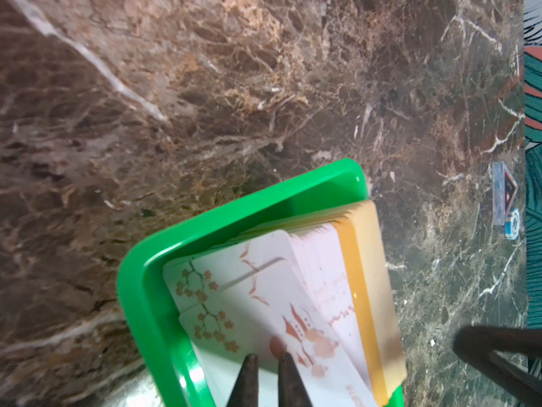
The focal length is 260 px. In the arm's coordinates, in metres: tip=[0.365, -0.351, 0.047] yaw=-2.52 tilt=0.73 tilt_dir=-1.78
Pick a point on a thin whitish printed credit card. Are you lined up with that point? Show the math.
Thin whitish printed credit card: at (275, 292)
Going straight down, the gripper lands at: (263, 369)
Offset right in the image ≈ 0.000 m
Offset up in the image ≈ 0.029 m
Image right, in the arm's axes = (cos(yaw), sin(yaw)) = (cos(-2.52), sin(-2.52)) = (-0.813, -0.582)
Image up, in the arm's axes = (-sin(yaw), cos(yaw)) = (0.582, -0.813)
Move = offset right * image right + offset up * image up = 0.000 * (-0.813, -0.582) + 0.029 * (0.582, -0.813) = (0.017, -0.024) m
New position = tip + move = (0.365, -0.351) + (0.017, -0.024) = (0.382, -0.375) m
Length of the move = sqrt(0.017^2 + (-0.024)^2) = 0.029 m
Lined up (within 0.02 m)? 0.029 >= 0.02, so no
